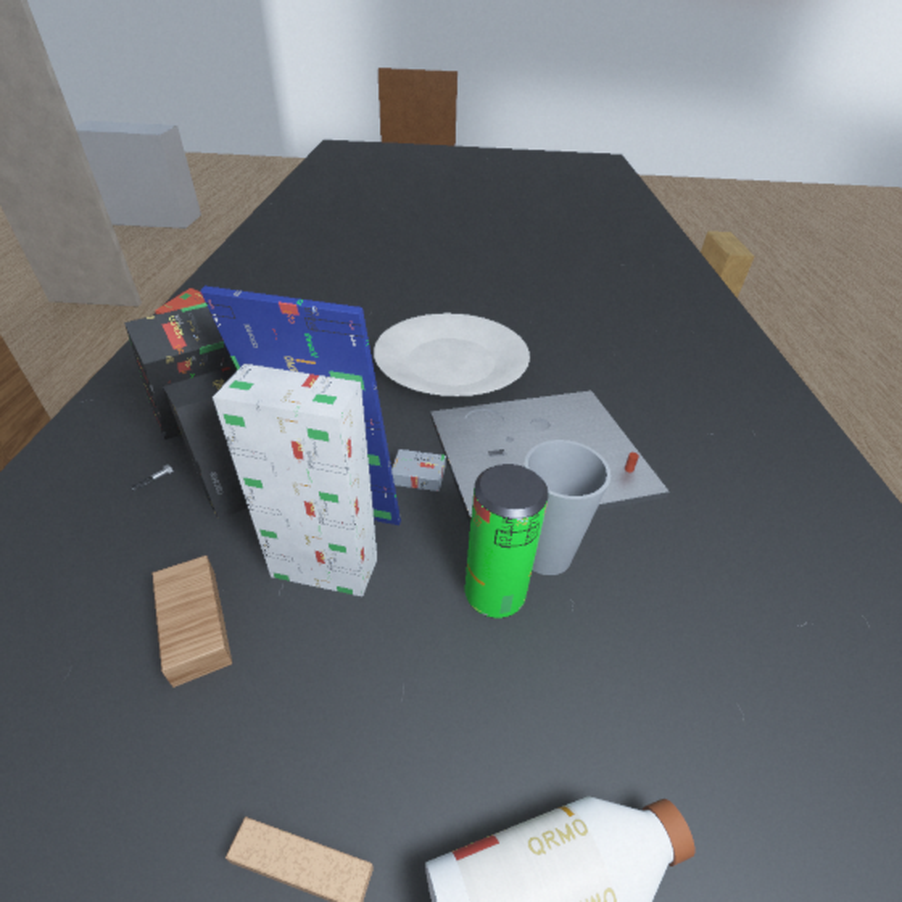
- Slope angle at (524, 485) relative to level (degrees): 0°
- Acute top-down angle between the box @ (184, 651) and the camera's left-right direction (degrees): 64°
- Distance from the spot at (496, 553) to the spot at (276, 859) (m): 0.225 metres
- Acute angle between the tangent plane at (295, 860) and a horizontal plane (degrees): 0°
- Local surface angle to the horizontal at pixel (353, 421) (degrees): 90°
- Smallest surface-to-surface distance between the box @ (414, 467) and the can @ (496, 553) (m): 0.104 metres
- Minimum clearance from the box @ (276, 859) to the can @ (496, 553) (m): 0.184 metres
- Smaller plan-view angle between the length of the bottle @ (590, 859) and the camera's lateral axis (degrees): 19°
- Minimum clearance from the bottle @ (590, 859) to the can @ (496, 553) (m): 0.142 metres
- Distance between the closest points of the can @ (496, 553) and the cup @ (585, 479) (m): 0.006 metres
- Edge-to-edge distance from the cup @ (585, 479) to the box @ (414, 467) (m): 0.101 metres
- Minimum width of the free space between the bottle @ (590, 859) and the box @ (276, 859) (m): 0.033 metres
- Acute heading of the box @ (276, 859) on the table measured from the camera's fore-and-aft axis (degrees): 76°
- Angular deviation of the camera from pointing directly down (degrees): 48°
